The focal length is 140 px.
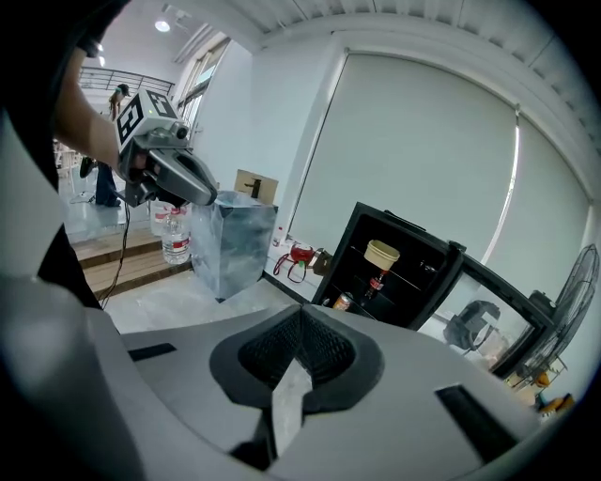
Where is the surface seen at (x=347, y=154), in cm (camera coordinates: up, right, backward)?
(73.6, 41.5, -112.7)

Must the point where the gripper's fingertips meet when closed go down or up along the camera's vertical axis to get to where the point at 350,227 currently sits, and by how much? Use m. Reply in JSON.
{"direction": "up", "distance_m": 0.092}

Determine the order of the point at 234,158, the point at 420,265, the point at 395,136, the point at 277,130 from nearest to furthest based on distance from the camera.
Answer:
the point at 420,265
the point at 395,136
the point at 277,130
the point at 234,158

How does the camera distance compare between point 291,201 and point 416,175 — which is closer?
point 416,175

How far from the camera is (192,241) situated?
1138mm

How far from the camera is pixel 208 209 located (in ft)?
2.901

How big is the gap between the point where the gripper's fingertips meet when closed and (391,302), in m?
0.795

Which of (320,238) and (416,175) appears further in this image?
(320,238)

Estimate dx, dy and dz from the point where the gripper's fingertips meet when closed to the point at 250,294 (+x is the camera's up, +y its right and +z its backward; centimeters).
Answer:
(-49.8, -48.4, -117.3)

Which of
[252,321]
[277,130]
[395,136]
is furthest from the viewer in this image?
[277,130]

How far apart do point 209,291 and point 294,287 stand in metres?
0.798

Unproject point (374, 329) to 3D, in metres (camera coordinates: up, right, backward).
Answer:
(-0.054, 0.043, -0.070)

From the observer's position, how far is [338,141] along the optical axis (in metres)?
1.138

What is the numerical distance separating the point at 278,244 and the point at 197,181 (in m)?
1.279

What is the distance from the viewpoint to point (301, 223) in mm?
1479

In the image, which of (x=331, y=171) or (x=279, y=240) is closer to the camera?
(x=331, y=171)

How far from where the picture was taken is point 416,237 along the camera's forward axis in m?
0.384

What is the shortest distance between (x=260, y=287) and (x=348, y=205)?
118.3 centimetres

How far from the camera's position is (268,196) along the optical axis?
4.207 ft

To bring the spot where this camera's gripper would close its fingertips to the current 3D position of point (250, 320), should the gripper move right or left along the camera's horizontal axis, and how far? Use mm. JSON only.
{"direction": "left", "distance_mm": 24}

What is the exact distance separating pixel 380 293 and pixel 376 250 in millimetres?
372

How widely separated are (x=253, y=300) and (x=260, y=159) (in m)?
1.366

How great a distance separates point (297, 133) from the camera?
41.95 inches

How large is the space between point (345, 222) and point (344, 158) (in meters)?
0.580

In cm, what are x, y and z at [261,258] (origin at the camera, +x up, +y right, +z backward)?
(-20.9, -38.9, -136.0)

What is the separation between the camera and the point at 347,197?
1211mm

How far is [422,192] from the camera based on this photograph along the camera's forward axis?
91.6cm
